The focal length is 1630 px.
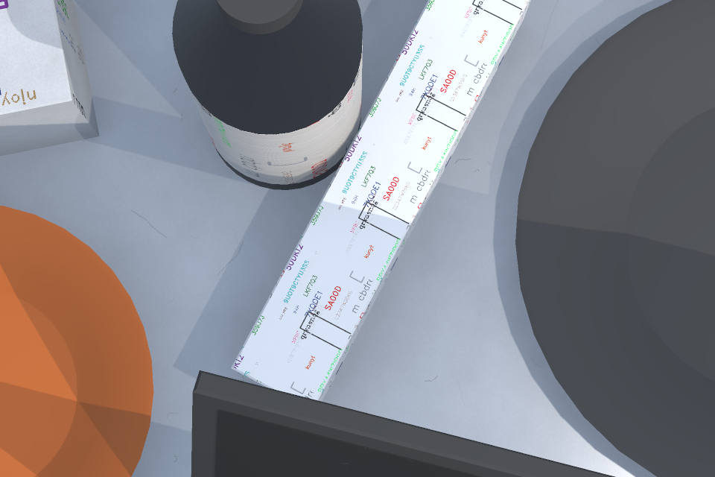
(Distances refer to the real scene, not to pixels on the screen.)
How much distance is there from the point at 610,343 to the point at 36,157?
0.268 metres

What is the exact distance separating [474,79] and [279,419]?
0.720 ft

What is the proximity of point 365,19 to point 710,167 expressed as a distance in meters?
0.169

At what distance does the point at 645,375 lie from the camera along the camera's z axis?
2.321 ft

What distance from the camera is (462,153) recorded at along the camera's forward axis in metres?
0.731

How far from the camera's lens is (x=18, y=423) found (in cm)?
71.0

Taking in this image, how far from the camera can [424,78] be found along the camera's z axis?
0.686m

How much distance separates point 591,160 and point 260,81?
204 mm

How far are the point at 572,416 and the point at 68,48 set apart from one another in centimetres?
26.9

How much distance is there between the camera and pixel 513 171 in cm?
73.0

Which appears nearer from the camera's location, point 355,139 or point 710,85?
point 355,139

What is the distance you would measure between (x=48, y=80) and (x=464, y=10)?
0.578 feet

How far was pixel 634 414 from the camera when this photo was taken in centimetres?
70.1

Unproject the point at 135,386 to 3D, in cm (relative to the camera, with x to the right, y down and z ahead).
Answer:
(-9.5, 6.3, 69.7)

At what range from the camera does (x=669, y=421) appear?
0.702 meters

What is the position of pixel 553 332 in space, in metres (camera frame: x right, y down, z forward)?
(0.085, 0.041, 0.704)

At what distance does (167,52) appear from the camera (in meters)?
0.737

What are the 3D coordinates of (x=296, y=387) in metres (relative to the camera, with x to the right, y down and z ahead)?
(-0.025, 0.061, 0.668)

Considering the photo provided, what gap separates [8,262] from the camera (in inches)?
28.09
